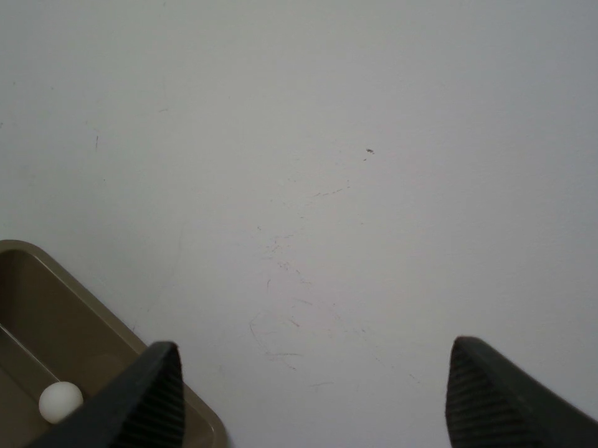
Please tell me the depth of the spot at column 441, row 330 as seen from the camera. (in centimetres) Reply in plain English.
It's roughly 45.2 centimeters from the lens.
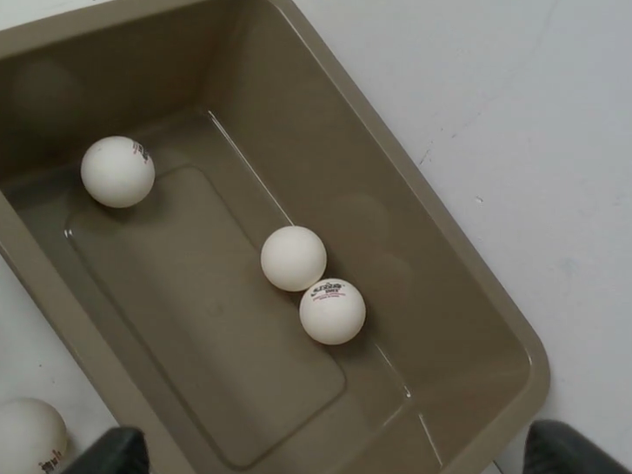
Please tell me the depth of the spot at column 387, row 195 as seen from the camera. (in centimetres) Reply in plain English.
It's roughly 46.5 centimeters from the lens.
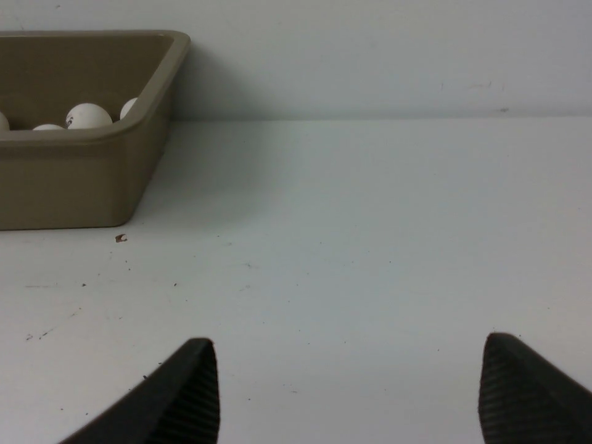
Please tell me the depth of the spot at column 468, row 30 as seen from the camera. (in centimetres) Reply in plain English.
It's roughly 53.8 centimeters from the lens.
